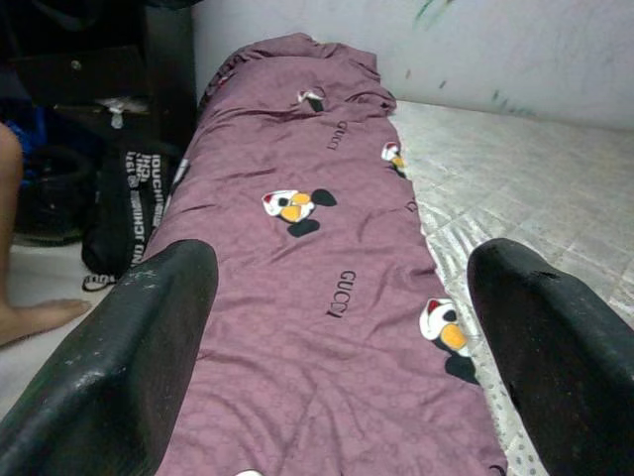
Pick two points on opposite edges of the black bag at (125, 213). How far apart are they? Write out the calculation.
Actual size: about 38.2 cm
Endpoints: (105, 285), (145, 143)
Size in the image = sqrt((145 - 105)^2 + (285 - 143)^2) = 148 px
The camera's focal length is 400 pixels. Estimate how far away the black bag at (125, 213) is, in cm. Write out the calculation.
Distance = focal length * actual size / size in the image = 400 * 38.2 / 148 = 103.2 cm
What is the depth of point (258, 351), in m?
0.468
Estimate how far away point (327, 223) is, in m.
0.685
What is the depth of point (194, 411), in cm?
40.6
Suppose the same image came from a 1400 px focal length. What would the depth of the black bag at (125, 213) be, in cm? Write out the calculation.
Distance = focal length * actual size / size in the image = 1400 * 38.2 / 148 = 361.4 cm
